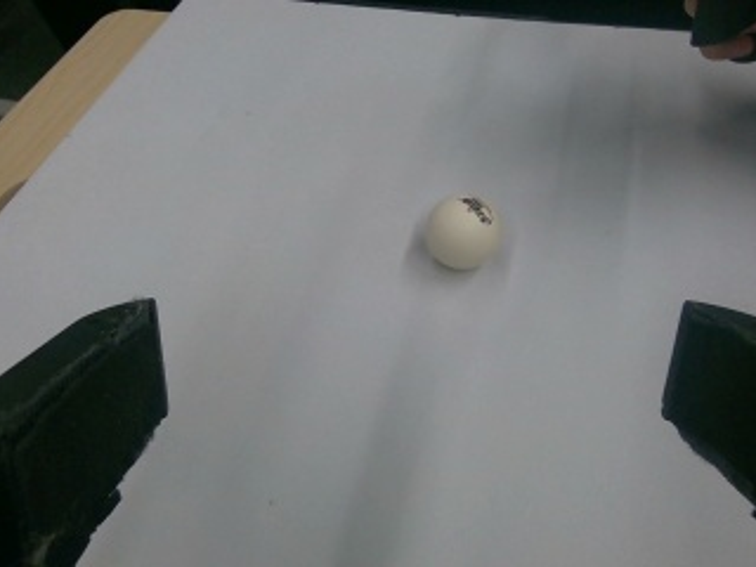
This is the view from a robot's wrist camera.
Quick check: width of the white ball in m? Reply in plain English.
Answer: My estimate is 0.038 meters.
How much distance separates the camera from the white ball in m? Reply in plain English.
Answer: That's 0.261 meters.
